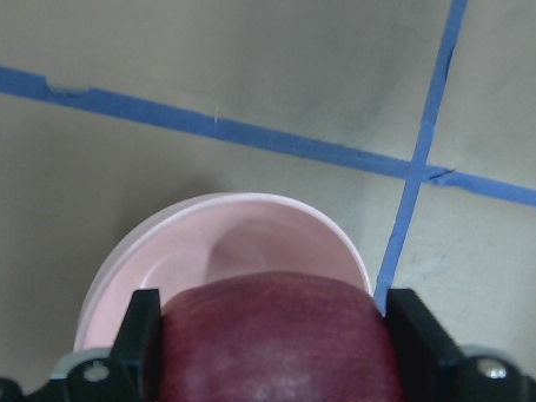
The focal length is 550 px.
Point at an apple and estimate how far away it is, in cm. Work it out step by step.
Location: (279, 377)
Edge pixels: (163, 371), (397, 371)
Apparent size = 397 - 163 = 234 px
True size: about 5.8 cm
Distance from the camera = focal length * true size / apparent size = 550 * 5.8 / 234 = 13.6 cm
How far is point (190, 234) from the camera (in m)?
0.238
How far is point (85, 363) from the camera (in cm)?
11.1
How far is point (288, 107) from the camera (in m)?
0.256
